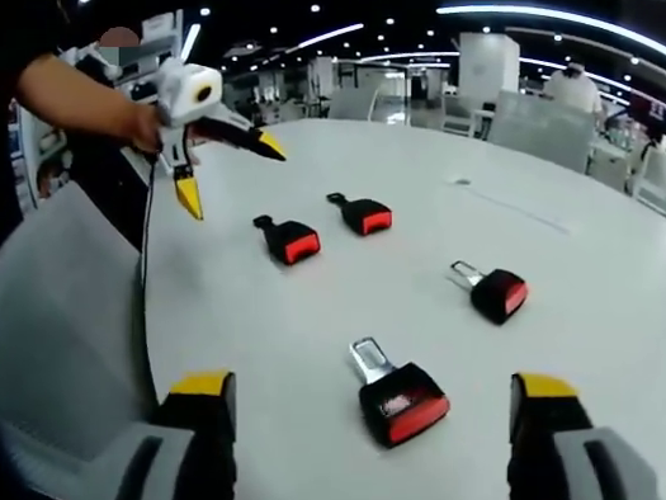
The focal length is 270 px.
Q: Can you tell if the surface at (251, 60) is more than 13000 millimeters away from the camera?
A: no
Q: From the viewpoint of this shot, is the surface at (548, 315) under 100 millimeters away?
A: no
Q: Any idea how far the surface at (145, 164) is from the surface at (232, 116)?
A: 1151 millimeters
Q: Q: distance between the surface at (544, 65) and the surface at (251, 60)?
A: 6933 millimeters
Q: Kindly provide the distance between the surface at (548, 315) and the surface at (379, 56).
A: 7350 millimeters
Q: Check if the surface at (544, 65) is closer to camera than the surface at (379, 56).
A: yes
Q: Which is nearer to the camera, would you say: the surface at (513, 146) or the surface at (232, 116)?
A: the surface at (232, 116)
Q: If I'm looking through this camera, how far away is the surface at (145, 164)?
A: 1061 millimeters
